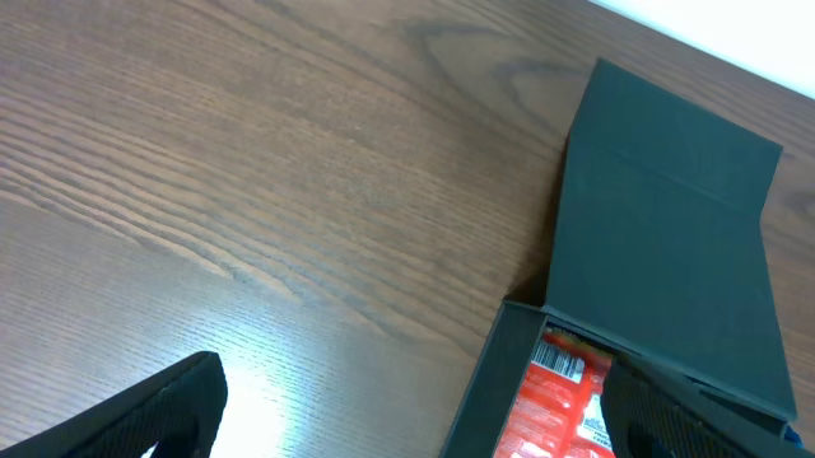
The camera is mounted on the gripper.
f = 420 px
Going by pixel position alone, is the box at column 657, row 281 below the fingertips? No.
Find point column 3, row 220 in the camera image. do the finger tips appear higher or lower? Lower.
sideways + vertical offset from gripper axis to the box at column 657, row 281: Right: 7.6 inches / down: 4.1 inches.
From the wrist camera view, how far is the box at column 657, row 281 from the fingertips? Approx. 11.6 inches.
